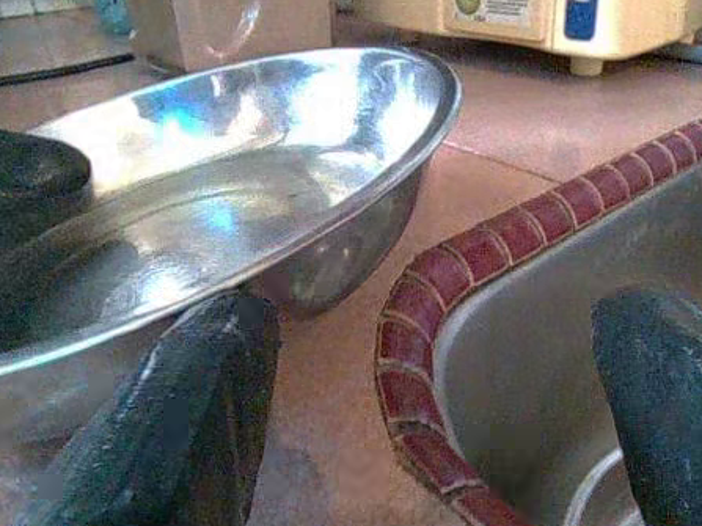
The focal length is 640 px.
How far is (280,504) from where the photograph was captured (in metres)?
0.13

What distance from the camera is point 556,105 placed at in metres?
0.33

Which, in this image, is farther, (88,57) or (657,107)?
(88,57)

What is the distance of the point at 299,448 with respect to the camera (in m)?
0.14

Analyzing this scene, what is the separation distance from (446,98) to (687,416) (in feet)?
0.46

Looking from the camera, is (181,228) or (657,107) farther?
(657,107)

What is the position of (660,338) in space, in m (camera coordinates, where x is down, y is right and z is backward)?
(0.010, 0.040, -0.078)

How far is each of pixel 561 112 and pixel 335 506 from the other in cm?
26.3

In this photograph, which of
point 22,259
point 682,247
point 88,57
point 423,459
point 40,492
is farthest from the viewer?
point 88,57

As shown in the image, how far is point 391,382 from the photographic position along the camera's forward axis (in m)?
0.16

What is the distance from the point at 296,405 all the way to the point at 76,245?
0.347 feet

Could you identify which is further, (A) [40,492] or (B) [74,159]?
(B) [74,159]

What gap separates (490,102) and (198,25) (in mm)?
182

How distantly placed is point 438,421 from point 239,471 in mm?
80

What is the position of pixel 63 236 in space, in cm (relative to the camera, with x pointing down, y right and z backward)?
(-0.9, -9.4, -21.4)

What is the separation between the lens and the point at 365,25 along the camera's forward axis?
0.50 meters

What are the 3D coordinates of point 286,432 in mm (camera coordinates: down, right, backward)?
(39, -14, -145)

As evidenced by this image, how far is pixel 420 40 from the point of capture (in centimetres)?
45.4

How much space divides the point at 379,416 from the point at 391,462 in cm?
1.4

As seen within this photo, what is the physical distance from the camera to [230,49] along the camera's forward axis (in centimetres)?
39.4

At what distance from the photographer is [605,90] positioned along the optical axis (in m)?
0.35

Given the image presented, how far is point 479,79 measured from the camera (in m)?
0.38

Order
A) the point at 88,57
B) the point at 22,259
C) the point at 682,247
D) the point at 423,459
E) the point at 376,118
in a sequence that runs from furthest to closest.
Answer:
the point at 88,57 → the point at 682,247 → the point at 376,118 → the point at 22,259 → the point at 423,459
